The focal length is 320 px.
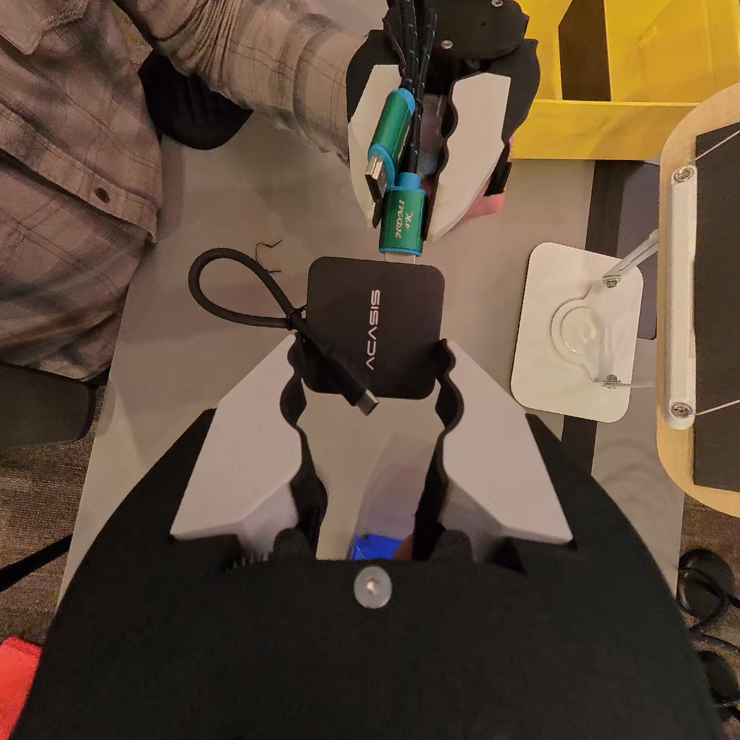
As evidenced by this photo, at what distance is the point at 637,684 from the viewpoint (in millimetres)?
40

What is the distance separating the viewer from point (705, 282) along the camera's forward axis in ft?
0.82

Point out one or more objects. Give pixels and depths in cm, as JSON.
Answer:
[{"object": "black switch", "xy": [374, 324], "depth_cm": 13.9}, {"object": "grey table", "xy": [224, 206], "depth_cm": 39.8}, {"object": "yellow bin", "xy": [606, 112], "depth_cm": 34.8}]

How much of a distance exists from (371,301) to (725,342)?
29.1 centimetres

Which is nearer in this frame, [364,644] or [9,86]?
[364,644]

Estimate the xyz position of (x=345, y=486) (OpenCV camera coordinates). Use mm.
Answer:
(-32, 144, 391)

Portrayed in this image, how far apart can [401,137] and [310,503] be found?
13.83 inches

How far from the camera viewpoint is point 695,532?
1.21 metres

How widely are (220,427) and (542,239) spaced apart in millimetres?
486

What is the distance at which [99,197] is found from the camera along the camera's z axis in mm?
307

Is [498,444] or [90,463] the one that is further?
[90,463]

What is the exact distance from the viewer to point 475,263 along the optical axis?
42.3 cm

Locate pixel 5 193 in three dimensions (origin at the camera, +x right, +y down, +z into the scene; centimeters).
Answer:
(-28.7, -13.9, 24.9)

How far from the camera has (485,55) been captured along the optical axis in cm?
15.8

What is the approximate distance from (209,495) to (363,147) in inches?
6.04

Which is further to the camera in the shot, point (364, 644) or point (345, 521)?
point (345, 521)

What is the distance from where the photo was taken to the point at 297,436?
3.21 inches

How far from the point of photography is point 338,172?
0.41m
